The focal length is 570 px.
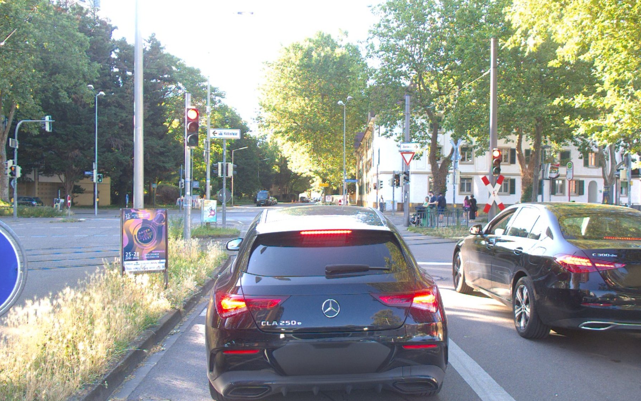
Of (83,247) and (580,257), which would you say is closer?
(580,257)

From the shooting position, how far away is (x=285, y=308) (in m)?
3.53

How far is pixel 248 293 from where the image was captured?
376cm

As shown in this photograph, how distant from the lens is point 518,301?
6516 mm

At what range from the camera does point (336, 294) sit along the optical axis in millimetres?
3573

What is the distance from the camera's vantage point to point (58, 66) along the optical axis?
4303 cm

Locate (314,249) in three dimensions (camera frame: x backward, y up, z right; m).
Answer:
(-3.98, -0.33, -0.04)

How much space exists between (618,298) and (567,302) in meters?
0.45

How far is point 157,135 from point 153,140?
2873 millimetres

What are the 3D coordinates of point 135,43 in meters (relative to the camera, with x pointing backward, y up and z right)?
(-8.19, 2.14, -2.65)

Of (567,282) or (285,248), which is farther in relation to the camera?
(567,282)

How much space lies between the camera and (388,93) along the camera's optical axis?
144 ft

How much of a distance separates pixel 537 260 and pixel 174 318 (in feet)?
13.9

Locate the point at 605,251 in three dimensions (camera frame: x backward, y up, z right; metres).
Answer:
(-5.42, -0.46, 2.70)

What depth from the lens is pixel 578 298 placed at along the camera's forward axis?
5390 millimetres

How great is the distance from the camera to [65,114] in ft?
195

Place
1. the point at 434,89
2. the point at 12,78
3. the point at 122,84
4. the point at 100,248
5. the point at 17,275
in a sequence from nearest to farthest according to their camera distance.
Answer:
the point at 17,275
the point at 100,248
the point at 12,78
the point at 434,89
the point at 122,84

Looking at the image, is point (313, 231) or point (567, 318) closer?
point (313, 231)

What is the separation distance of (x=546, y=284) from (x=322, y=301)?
10.0 ft

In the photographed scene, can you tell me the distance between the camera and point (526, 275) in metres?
6.54

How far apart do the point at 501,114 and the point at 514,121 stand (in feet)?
7.12

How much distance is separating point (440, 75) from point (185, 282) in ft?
120

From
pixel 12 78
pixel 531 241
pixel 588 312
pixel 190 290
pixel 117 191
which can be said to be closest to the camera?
pixel 588 312
